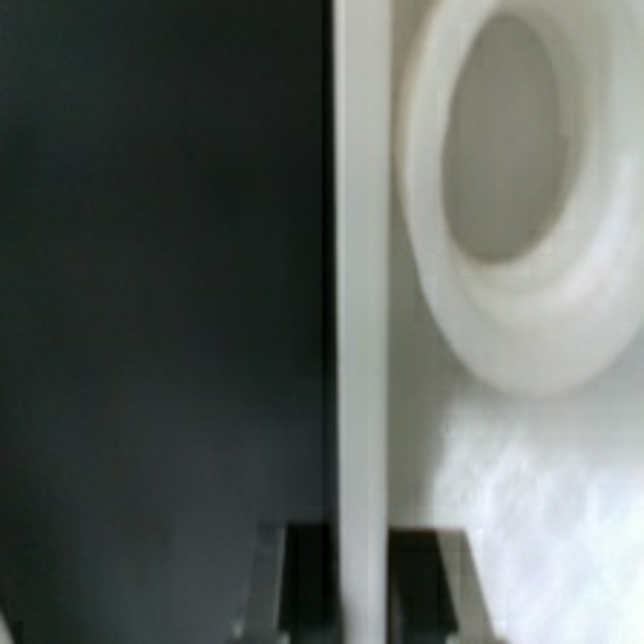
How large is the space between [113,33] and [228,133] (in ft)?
0.089

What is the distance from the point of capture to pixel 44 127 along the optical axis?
0.340 ft

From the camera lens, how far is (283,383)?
11.0cm

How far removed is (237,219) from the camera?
104 mm

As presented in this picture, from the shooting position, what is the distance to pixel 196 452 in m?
0.114

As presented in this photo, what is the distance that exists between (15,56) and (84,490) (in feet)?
0.200

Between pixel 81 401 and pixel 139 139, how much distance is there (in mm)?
41

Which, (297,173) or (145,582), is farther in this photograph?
(145,582)

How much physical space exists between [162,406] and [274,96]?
0.051 meters

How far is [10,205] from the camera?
0.352ft

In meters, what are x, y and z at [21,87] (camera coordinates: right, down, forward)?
(-0.069, -0.029, 0.102)

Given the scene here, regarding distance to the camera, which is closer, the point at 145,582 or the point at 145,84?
the point at 145,84

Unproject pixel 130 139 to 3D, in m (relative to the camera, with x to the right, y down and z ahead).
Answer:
(-0.044, -0.022, 0.103)

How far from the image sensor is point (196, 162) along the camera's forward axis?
0.102 meters

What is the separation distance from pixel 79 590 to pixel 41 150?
6.6 cm

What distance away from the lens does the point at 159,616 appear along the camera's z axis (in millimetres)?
123

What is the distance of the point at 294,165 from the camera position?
3.96 inches

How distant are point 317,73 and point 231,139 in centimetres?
2.1

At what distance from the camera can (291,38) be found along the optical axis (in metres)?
0.096

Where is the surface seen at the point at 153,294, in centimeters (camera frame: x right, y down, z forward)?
(-4.1, -0.3, 10.8)
